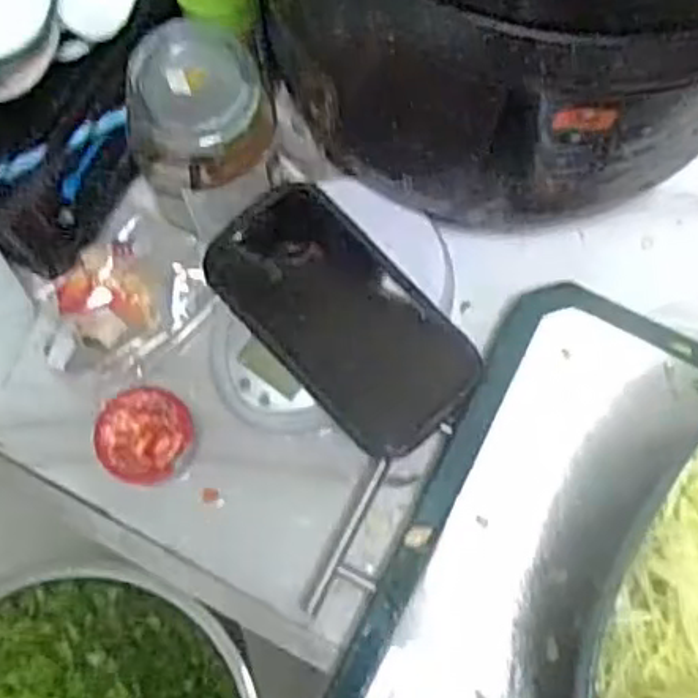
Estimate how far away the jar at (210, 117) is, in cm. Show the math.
Endpoints: (200, 21), (200, 242)
Real size ≈ 11.8 cm
Size in pixels = 242 − 21 = 221 px
Focal length ≈ 920 px
Distance from the camera = focal length × real size ÷ size in pixels = 920 × 11.8 ÷ 221 = 49.1 cm
